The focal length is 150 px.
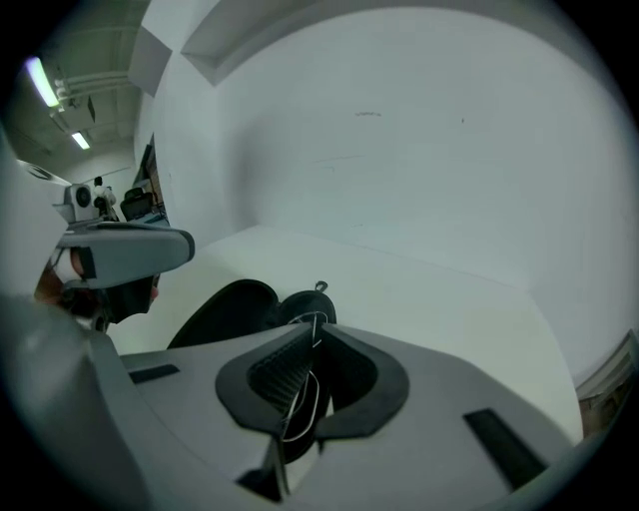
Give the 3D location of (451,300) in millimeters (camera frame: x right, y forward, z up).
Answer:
(226, 204, -85)

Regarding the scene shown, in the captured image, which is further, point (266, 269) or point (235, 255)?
point (235, 255)

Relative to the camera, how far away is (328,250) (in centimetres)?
34.9

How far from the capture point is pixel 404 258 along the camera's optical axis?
30.3 centimetres

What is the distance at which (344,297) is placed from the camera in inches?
9.12

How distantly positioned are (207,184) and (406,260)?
27.06 inches

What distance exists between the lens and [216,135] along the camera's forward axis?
0.415m

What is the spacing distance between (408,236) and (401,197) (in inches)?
3.12

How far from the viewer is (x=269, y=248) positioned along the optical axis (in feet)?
1.187

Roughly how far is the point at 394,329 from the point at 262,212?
0.467 m

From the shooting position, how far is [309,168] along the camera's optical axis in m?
0.323

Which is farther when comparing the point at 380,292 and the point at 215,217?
the point at 215,217

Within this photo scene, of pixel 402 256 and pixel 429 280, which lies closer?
pixel 429 280

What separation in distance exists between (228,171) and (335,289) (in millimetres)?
553

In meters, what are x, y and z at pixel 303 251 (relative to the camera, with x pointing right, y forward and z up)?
(-0.039, 0.347, 0.001)

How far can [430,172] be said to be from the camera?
8.34 inches

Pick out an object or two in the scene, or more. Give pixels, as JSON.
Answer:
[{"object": "case", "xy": [235, 304]}, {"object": "thin wire glasses", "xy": [298, 404]}]

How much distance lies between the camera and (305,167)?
32.7 cm
